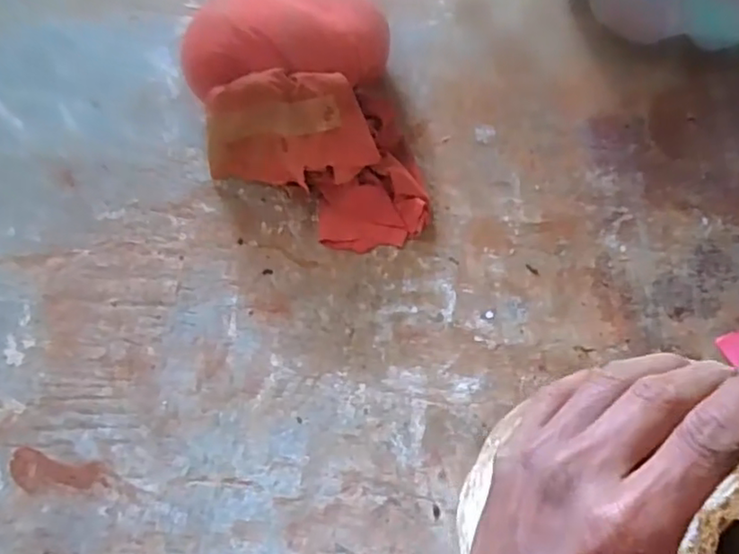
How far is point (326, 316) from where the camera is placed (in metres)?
0.518

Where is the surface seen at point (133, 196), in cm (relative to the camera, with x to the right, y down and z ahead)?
(-20.9, -7.2, 56.7)

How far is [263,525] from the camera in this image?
1.546 ft

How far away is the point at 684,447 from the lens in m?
0.216

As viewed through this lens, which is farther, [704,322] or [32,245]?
[32,245]

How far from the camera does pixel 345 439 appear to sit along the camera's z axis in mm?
487

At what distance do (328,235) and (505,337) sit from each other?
16.8 centimetres

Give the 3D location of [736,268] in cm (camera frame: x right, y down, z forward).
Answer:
(29.8, -0.7, 51.1)

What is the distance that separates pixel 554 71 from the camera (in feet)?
1.880

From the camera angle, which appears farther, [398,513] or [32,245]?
[32,245]

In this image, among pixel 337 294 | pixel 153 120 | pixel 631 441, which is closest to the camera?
pixel 631 441

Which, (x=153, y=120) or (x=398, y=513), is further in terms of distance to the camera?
(x=153, y=120)

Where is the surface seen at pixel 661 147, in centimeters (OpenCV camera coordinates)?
(25.4, -11.3, 54.6)

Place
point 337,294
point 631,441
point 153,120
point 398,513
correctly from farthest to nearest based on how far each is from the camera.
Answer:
point 153,120
point 337,294
point 398,513
point 631,441

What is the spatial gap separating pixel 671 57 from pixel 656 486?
0.479m

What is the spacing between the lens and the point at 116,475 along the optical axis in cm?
49.0

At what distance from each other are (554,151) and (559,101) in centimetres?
5.1

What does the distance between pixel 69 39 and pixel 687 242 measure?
23.46 inches

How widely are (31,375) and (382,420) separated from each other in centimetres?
28.2

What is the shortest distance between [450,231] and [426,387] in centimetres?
13.2

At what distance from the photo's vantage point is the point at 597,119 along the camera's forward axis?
55.7 centimetres

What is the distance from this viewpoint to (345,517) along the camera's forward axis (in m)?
0.469

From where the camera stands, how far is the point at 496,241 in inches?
20.80
